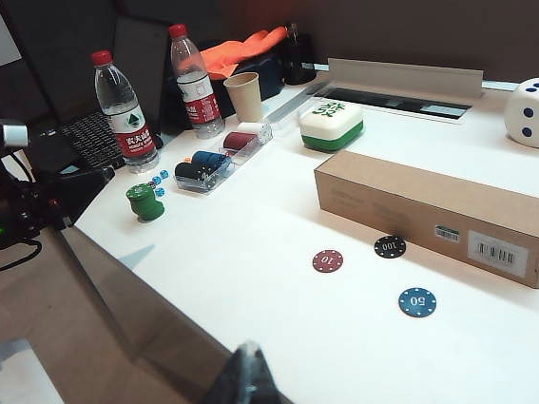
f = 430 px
Fingertips: closer than 1 m to the rectangular box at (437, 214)? yes
